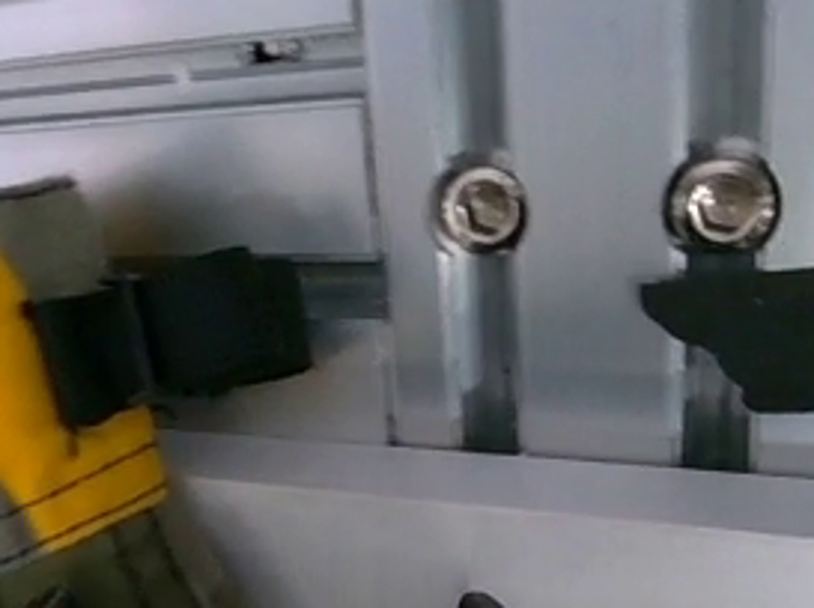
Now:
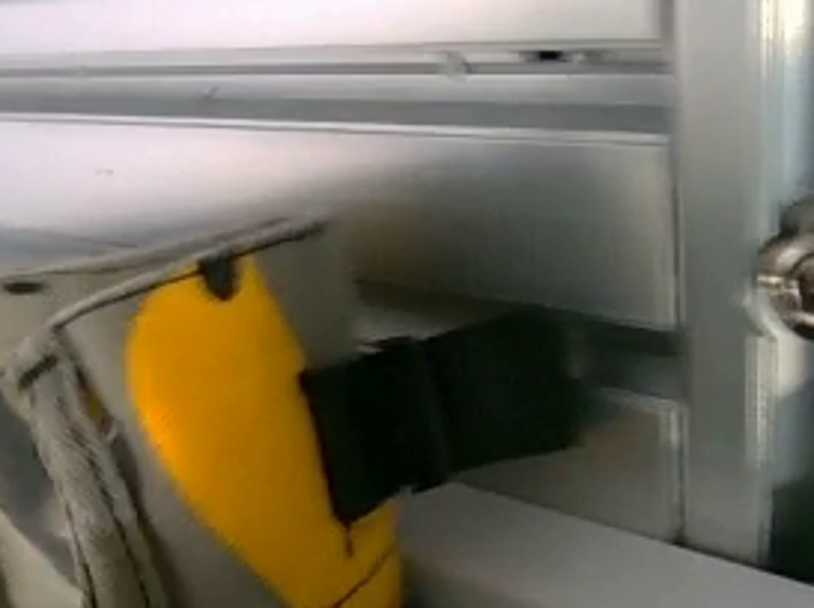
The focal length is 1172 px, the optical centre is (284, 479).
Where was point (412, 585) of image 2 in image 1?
[170, 513]
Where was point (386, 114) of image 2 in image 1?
[125, 111]
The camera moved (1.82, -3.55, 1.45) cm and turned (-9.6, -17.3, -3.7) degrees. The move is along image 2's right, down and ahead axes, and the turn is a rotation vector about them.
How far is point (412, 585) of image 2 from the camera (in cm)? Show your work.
Same point in image 1: (170, 513)
Lens distortion: small
Without the rotation = (170, 513) rotated by (9.6, 17.3, 3.7) degrees = (533, 317)
Parallax in y = 317 - 585 = -268 px
Pixels from centre = 317 - 479 = -162 px
Depth = (focal length × move down - pixels from centre × move ahead) / parallax = (1172 × (-3.55) - (-162) × 1.45) / (-268) = (-4160.6 - (-234.9)) / (-268) = -3925.7 / (-268) = 14.6 cm
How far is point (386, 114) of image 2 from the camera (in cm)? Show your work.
Same point in image 1: (125, 111)
Lens distortion: small
Without the rotation = (125, 111) rotated by (9.6, 17.3, 3.7) degrees = (517, -123)
Parallax in y = -123 - 114 = -237 px
Pixels from centre = -123 - 479 = -602 px
Depth = (focal length × move down - pixels from centre × move ahead) / parallax = (1172 × (-3.55) - (-602) × 1.45) / (-237) = (-4160.6 - (-872.9)) / (-237) = -3287.7 / (-237) = 13.9 cm
